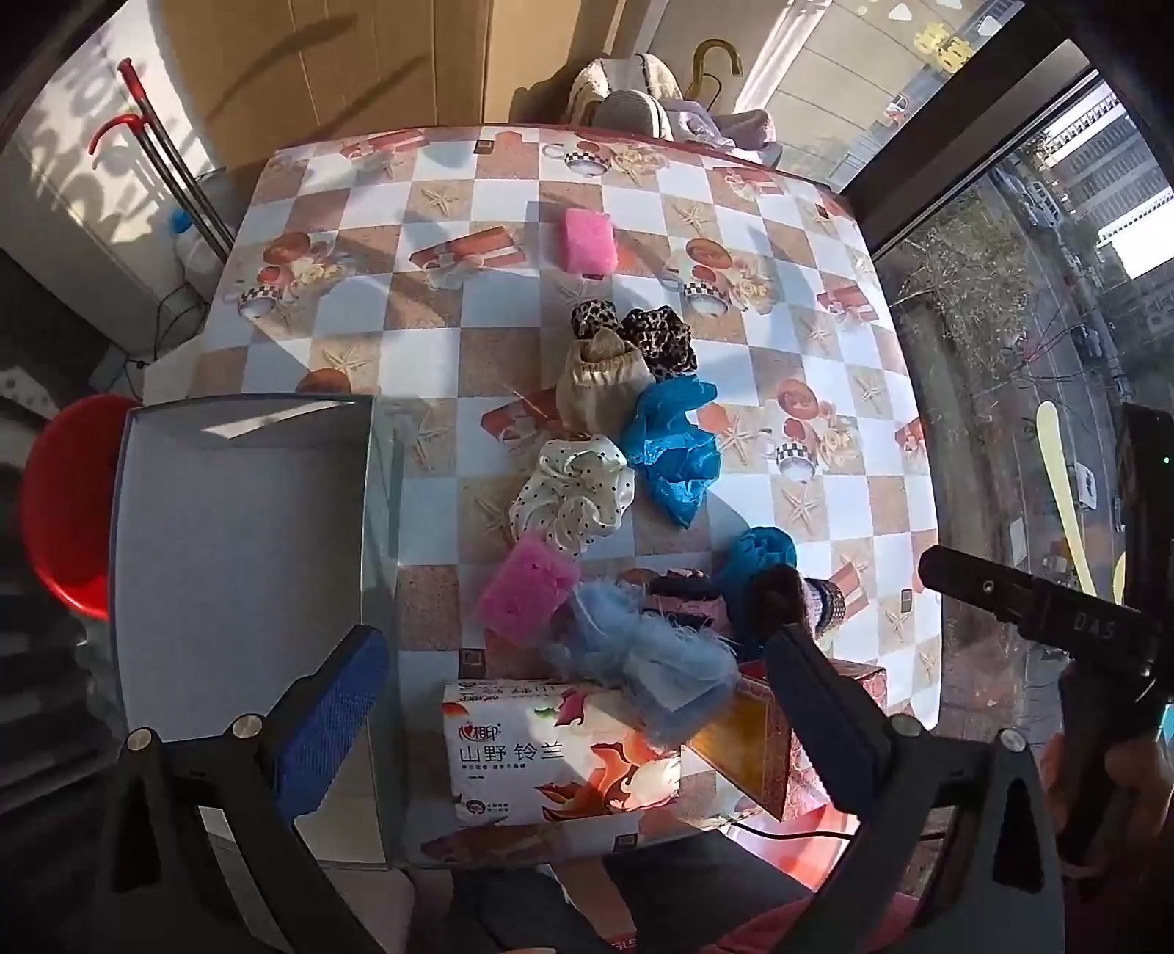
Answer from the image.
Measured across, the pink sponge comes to 5 cm.
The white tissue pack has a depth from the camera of 24 cm.
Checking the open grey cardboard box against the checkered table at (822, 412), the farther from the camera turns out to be the checkered table.
